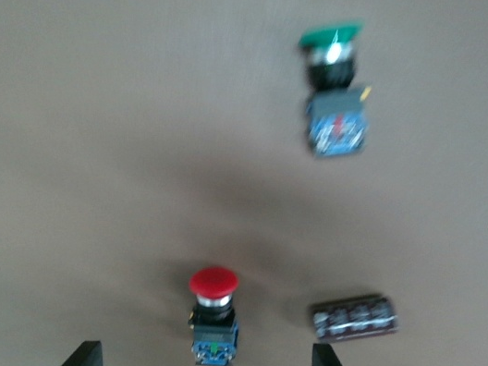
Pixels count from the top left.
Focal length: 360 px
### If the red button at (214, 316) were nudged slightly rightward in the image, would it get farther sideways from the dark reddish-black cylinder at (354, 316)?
no

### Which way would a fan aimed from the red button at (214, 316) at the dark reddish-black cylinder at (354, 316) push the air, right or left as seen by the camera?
right

